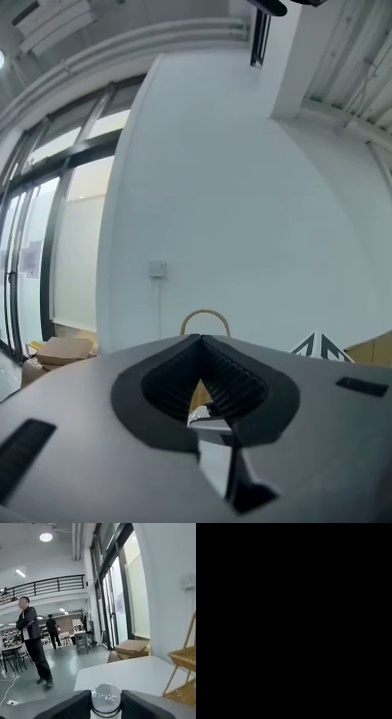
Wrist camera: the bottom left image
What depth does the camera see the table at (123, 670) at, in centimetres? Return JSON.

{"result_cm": 56.2}

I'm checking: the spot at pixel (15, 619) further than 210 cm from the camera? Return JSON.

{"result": true}

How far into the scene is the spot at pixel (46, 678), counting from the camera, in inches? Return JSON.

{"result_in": 66.8}

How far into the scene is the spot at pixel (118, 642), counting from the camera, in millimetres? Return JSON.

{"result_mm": 2575}

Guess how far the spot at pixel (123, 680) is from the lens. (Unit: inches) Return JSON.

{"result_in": 18.2}

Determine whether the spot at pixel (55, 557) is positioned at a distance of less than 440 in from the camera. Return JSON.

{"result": true}

